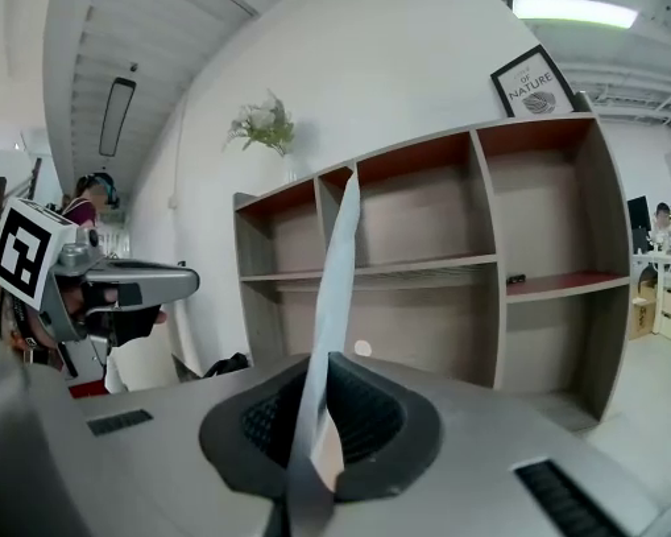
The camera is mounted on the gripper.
Between pixel (241, 164) and pixel (191, 203), the one lying at greater depth is pixel (191, 203).
Relative to the camera, pixel (199, 306) sits at a depth of one hundred four centimetres.
The estimated depth of pixel (172, 120) from the camera is one hundred thirty-seven centimetres.
The estimated depth of pixel (473, 347) from the camera is forty centimetres.
